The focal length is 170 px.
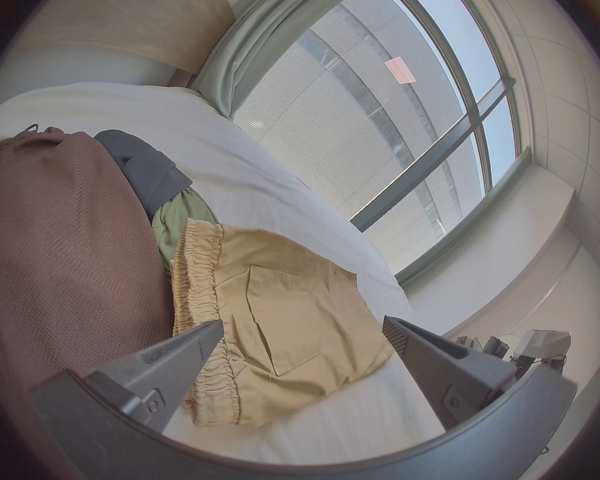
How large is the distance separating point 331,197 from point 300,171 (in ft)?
1.082

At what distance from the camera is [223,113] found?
73.6 centimetres

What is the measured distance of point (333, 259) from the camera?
0.519m

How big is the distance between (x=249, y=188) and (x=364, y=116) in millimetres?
1071

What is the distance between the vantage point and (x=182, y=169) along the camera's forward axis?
248mm

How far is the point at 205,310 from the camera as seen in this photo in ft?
0.361

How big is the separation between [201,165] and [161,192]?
0.620 feet

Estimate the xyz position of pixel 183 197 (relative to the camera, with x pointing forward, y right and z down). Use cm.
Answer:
(18.6, -14.7, -5.3)

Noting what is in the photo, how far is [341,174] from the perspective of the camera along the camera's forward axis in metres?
1.210

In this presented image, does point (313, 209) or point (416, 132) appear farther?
point (416, 132)

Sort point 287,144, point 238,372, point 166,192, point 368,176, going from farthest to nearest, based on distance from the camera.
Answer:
point 368,176 → point 287,144 → point 166,192 → point 238,372

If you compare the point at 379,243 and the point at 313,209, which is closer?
the point at 313,209

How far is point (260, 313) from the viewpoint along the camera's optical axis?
6.75 inches

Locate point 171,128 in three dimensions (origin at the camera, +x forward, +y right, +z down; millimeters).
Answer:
(292, -301, -258)

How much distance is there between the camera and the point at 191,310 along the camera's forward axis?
9.9 cm

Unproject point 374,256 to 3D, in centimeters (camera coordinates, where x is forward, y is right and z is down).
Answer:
(112.8, 51.4, 11.8)

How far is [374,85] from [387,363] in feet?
4.767

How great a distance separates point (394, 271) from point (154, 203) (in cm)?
226.5

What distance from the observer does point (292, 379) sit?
0.136 meters

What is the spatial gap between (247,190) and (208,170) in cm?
10.3

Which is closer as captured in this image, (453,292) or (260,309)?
(260,309)

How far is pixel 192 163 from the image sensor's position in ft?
0.931

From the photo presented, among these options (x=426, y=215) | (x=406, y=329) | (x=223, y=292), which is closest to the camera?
(x=406, y=329)
